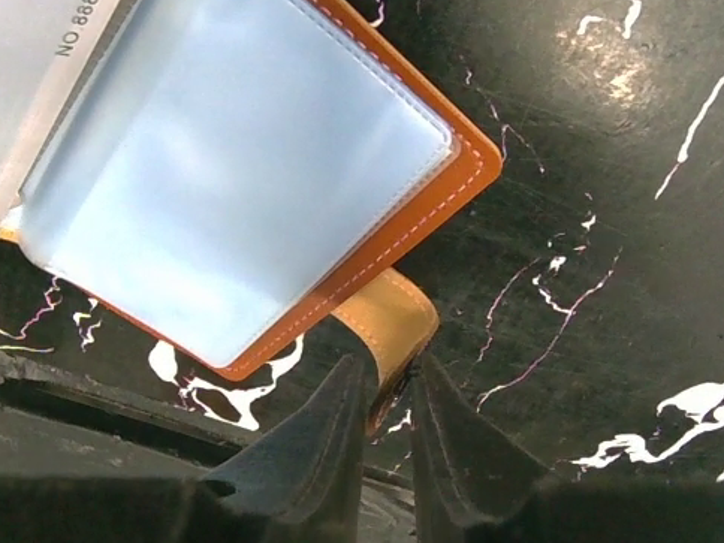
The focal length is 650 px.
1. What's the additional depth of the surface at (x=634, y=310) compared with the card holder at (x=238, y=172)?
3.1 centimeters
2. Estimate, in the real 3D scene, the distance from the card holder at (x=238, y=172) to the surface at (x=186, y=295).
3.9 centimeters
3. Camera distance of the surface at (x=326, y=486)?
7.5 centimeters
